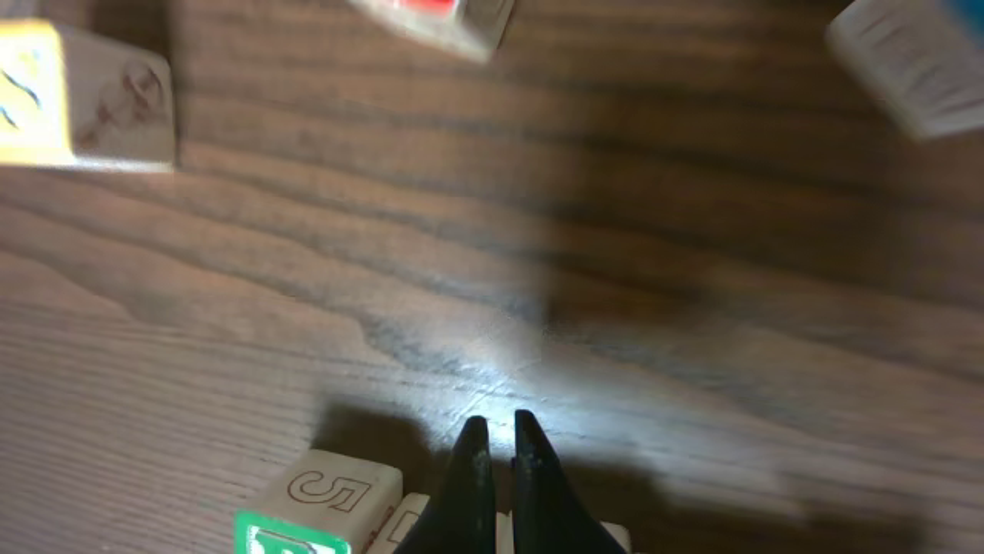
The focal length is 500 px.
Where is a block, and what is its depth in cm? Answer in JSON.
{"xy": [326, 505], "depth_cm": 11.9}
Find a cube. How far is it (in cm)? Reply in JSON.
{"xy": [458, 25], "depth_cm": 9.5}
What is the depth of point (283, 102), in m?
0.131
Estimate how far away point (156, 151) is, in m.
0.133
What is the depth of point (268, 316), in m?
0.140
